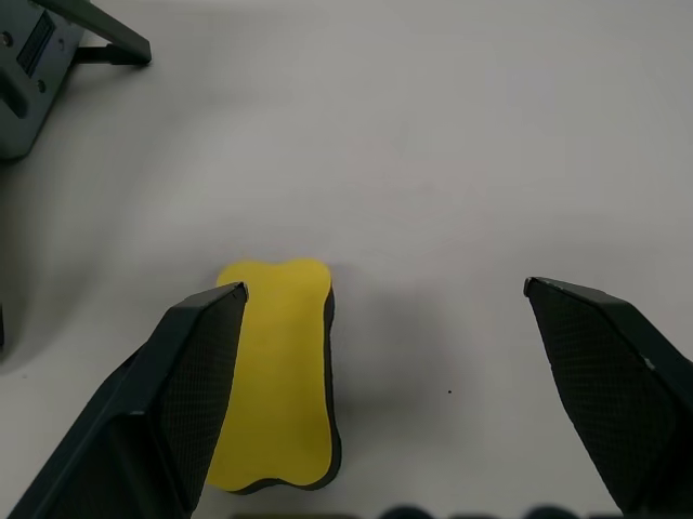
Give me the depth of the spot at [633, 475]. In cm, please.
7 cm

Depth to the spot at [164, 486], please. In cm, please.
7 cm

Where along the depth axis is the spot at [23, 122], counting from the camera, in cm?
17 cm

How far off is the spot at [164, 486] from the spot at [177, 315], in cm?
3 cm

